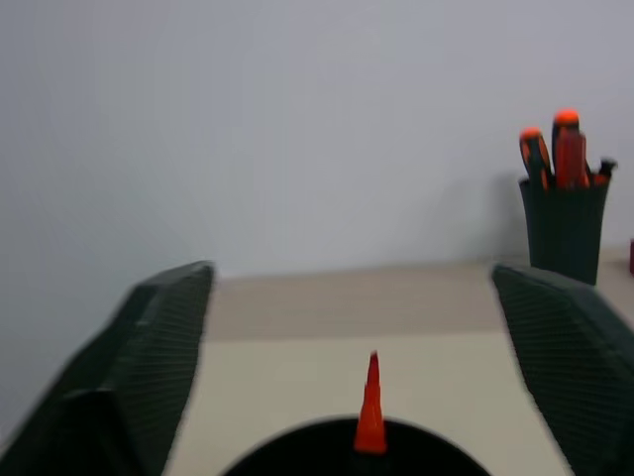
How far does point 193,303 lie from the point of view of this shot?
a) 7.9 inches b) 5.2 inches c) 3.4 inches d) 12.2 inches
c)
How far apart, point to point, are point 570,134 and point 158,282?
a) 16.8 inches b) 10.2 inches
a)
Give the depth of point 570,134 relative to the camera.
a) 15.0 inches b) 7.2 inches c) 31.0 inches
a)
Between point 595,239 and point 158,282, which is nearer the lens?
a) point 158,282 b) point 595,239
a)
